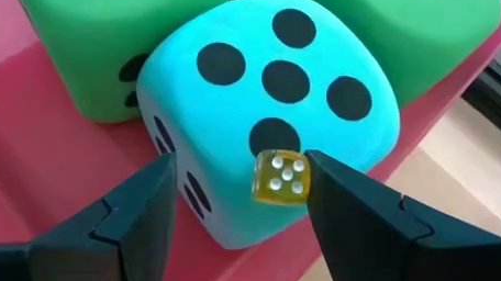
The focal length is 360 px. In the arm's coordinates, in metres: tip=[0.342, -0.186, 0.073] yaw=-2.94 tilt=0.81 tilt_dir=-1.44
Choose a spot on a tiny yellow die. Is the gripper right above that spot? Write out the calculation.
Tiny yellow die: pixel (281, 179)
Spot straight below the gripper: (247, 172)
Gap right in the picture ~ 0.007 m
Gap up in the picture ~ -0.005 m
Picture right, in the arm's axes = (cos(yaw), sin(yaw)) = (cos(-2.94), sin(-2.94)) = (-0.980, -0.200)
Picture up, in the arm's axes = (-sin(yaw), cos(yaw)) = (0.200, -0.980)
Move = gap right * picture right + gap up * picture up = 0.007 * (-0.980, -0.200) + (-0.005) * (0.200, -0.980) = (-0.008, 0.003) m
New position = tip + move = (0.342, -0.186) + (-0.008, 0.003) = (0.334, -0.183) m
Distance to move = sqrt((-0.008)**2 + 0.003**2) = 0.009 m
Lined up (within 0.02 m)? 0.009 < 0.02, so yes
